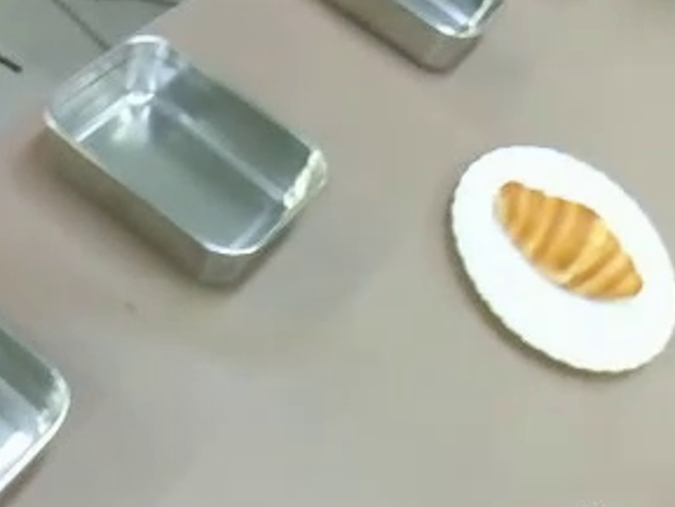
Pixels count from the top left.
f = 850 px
Can u tell how long the bread is
I need it in mm. Answer: 140
What is the depth value of the bread, in mm? Answer: 680
